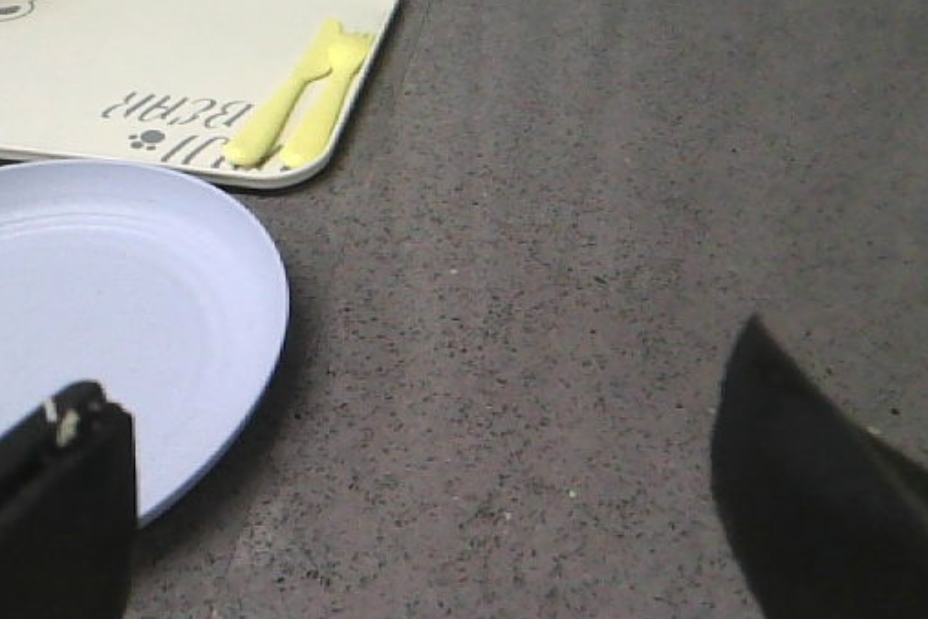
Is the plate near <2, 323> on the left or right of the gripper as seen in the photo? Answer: left
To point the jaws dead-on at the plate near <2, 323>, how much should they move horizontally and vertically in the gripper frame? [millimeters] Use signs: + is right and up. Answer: -178, -122
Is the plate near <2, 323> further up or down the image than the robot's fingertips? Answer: up
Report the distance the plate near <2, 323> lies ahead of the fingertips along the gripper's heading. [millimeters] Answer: 253
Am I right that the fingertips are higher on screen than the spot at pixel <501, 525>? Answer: yes
